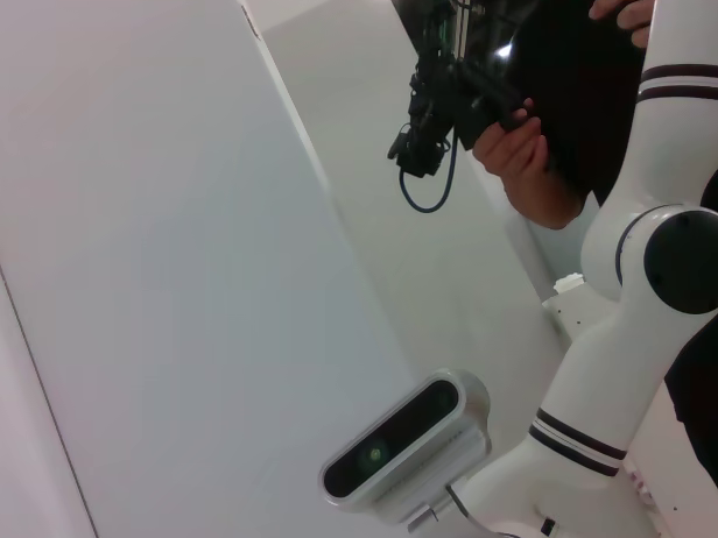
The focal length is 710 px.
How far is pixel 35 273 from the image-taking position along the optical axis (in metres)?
0.812

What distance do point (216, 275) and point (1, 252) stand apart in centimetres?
24.8

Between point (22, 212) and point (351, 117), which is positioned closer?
point (22, 212)

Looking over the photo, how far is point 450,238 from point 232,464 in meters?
1.146

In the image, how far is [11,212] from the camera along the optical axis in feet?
2.690

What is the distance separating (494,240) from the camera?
1824mm

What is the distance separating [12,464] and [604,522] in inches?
56.60

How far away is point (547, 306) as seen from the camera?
1.768 metres

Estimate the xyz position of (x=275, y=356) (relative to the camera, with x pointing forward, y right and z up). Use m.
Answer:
(0.782, -0.092, -0.097)

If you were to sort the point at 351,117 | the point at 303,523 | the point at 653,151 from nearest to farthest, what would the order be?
1. the point at 653,151
2. the point at 303,523
3. the point at 351,117

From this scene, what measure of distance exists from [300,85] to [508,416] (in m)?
1.015

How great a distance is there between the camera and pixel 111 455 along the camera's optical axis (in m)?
0.784

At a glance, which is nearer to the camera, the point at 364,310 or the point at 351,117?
the point at 364,310

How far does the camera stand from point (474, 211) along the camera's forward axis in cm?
184.3

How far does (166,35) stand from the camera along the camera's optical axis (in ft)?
2.766

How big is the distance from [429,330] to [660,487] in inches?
25.56

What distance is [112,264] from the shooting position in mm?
807

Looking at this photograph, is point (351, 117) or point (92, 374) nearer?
point (92, 374)

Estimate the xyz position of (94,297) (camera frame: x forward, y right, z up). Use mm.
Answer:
(805, -299, -32)

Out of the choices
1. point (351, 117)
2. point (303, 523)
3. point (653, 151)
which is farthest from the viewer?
point (351, 117)

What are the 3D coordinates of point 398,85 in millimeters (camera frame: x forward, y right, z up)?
(1931, 105, 497)

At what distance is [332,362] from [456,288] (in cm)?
104.0

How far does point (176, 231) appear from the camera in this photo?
2.649 ft
